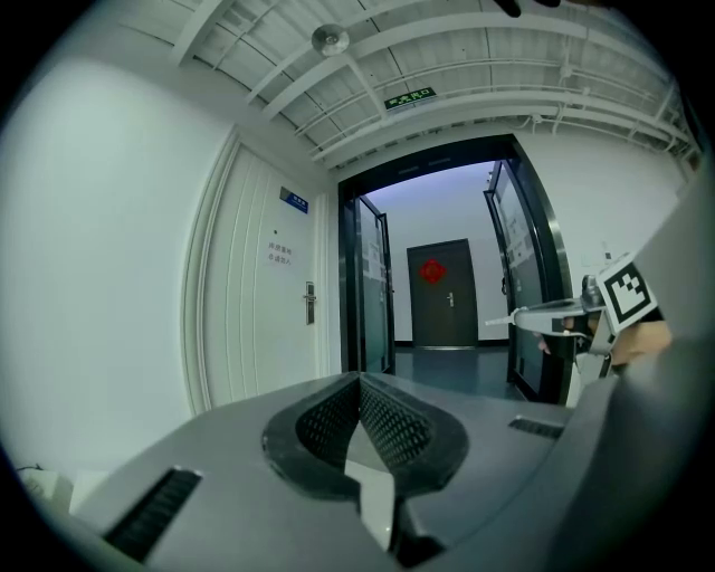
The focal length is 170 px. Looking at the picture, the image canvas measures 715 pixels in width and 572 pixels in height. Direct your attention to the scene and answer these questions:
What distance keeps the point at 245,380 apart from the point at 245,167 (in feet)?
4.29

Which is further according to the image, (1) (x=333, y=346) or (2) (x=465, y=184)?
(2) (x=465, y=184)

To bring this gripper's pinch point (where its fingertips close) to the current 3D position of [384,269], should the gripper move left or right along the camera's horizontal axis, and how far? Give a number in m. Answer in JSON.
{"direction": "right", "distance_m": 0.364}

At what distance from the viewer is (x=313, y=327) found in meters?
1.26

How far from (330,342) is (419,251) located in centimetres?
318.8

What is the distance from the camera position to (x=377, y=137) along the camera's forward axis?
1.27 m

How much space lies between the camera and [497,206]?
4.819 ft

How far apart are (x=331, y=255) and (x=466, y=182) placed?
4.14m

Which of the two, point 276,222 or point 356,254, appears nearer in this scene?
point 276,222

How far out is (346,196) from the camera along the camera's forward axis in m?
1.74

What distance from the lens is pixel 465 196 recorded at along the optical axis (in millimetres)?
3329

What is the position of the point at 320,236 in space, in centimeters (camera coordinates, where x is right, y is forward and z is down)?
(-31.1, 141.2, -43.9)

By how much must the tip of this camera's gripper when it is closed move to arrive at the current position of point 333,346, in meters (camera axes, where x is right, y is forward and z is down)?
(-0.201, 1.283, 0.464)

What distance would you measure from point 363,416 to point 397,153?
6.664 ft

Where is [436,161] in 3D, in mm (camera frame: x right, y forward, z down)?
(777, 1321, -1216)

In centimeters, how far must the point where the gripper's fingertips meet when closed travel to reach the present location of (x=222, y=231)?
102.7

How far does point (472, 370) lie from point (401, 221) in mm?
3519

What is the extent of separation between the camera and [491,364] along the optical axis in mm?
2085

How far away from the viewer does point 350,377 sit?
0.10m

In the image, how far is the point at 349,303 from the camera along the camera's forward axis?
153.2cm

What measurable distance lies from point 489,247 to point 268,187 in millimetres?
4044

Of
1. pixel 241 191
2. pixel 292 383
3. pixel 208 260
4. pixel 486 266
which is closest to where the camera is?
pixel 208 260

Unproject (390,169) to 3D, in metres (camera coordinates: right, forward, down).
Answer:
(0.353, 1.507, -1.207)

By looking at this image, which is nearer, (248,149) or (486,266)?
(248,149)

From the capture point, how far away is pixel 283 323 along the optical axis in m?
1.04

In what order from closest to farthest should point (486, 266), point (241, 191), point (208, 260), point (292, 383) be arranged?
point (208, 260) < point (241, 191) < point (292, 383) < point (486, 266)

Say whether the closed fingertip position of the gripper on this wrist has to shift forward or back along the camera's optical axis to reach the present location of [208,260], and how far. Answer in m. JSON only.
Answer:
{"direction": "forward", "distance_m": 0.570}
